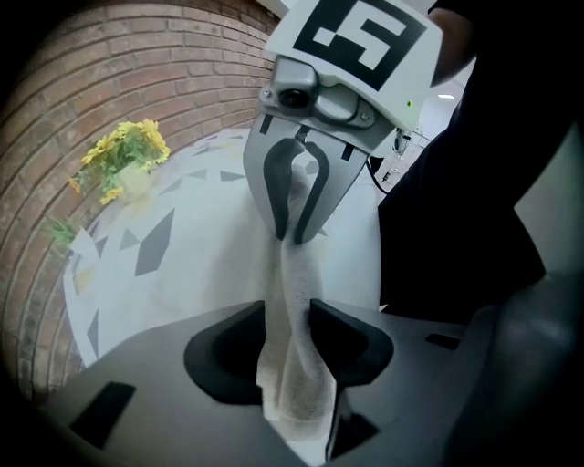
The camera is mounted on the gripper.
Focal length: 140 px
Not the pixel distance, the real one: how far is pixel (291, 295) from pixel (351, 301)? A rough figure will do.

approx. 7 cm

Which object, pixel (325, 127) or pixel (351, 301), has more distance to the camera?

pixel (351, 301)

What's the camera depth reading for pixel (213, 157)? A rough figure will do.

approx. 32 cm

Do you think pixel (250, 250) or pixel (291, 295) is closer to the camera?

pixel (291, 295)

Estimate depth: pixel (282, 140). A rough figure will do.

approx. 9 cm

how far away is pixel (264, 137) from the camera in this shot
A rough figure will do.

approx. 10 cm

